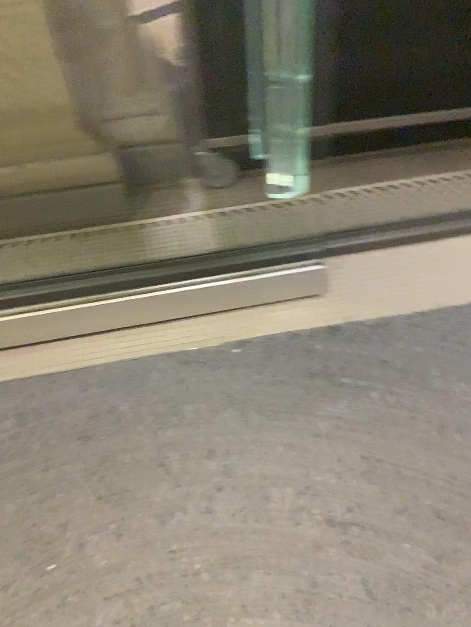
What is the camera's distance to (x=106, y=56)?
1914 mm

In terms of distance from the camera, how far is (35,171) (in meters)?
2.06

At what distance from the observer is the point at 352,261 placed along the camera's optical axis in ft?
6.32

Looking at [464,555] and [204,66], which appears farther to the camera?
[204,66]

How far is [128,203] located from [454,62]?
108cm

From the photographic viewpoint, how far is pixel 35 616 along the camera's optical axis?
131 centimetres

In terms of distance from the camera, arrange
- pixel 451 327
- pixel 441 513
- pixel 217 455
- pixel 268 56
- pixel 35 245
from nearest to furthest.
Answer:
1. pixel 441 513
2. pixel 217 455
3. pixel 451 327
4. pixel 268 56
5. pixel 35 245

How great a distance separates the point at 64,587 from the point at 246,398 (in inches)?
22.7

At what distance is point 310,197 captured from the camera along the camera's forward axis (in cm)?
223

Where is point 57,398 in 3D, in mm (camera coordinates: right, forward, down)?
(-437, 1670, 209)

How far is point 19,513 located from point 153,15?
4.77 ft

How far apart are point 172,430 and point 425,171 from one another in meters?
1.28

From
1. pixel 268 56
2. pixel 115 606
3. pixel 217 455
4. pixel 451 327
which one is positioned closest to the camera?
pixel 115 606

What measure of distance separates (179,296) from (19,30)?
0.83m

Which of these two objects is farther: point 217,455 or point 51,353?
point 51,353

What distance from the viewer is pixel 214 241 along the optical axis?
210 centimetres

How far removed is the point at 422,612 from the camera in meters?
1.26

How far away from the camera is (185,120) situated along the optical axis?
2203 millimetres

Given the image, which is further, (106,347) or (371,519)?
(106,347)

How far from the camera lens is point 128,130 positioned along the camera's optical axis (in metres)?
2.12

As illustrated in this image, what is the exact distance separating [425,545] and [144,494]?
60 cm

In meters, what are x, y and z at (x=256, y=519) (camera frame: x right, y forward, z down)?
(0.04, 1.42, 0.43)

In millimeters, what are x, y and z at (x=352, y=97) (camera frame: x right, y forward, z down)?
(358, 2067, -661)
